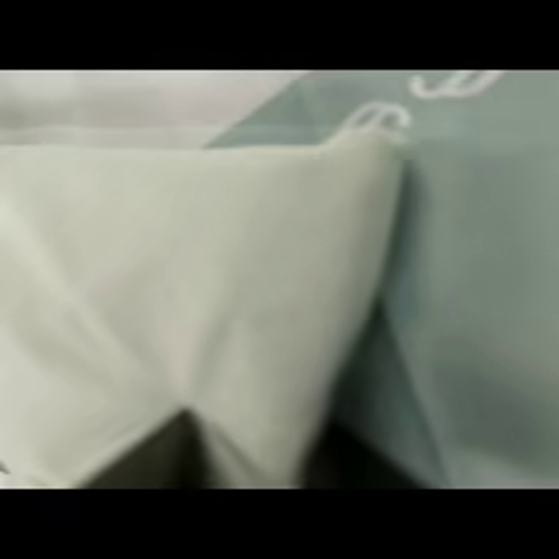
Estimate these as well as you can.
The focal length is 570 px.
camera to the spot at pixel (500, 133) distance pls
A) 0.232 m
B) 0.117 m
B

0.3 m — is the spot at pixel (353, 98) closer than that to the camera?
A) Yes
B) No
A

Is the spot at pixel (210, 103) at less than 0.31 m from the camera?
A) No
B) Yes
B

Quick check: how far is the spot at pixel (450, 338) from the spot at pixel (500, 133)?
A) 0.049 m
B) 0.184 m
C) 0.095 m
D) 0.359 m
A

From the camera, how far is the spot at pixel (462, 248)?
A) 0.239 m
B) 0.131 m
B

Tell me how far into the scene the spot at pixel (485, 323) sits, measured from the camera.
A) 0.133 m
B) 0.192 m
A

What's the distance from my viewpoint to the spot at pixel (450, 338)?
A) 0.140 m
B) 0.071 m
A

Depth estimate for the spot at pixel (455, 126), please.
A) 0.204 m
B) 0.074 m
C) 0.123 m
C

